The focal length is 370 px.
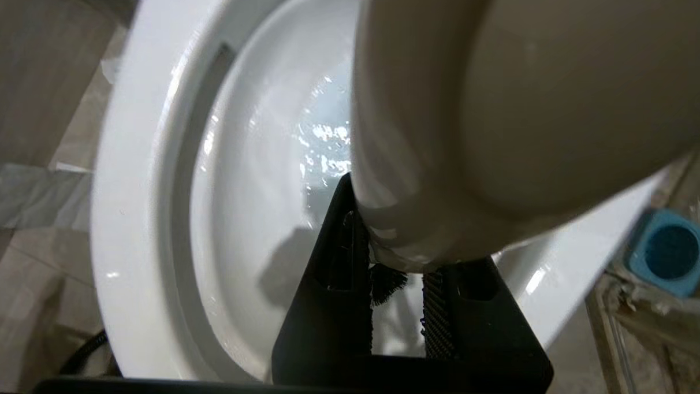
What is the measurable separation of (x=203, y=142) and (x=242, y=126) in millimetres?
49

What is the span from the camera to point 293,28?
1.053 feet

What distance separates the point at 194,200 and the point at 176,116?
0.248 feet

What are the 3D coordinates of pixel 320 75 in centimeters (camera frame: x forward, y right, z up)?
(37.3, -3.0, 12.2)

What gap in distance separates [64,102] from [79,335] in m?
0.410

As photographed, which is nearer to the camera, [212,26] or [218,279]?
[212,26]

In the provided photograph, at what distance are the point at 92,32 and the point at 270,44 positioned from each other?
1.574 feet

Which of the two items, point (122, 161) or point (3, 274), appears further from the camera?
point (3, 274)

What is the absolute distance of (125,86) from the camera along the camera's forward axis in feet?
0.811

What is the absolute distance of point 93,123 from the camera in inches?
25.97

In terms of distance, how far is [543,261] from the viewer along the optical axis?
10.73 inches

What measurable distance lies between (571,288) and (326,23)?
0.974ft

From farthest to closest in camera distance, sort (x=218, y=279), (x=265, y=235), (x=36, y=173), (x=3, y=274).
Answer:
(x=3, y=274)
(x=36, y=173)
(x=265, y=235)
(x=218, y=279)

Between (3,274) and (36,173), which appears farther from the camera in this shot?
(3,274)

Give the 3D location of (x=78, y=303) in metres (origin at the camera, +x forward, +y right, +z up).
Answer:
(0.668, -0.488, -0.191)

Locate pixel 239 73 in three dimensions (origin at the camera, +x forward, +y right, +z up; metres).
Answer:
(0.312, -0.092, 0.104)

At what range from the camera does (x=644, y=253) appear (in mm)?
506

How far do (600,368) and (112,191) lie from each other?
2.554 feet

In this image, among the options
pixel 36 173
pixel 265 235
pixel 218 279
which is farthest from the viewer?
pixel 36 173

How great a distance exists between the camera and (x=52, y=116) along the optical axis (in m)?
0.619

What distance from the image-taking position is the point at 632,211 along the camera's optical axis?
261 mm

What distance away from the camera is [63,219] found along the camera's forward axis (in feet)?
1.843

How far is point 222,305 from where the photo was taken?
0.322m
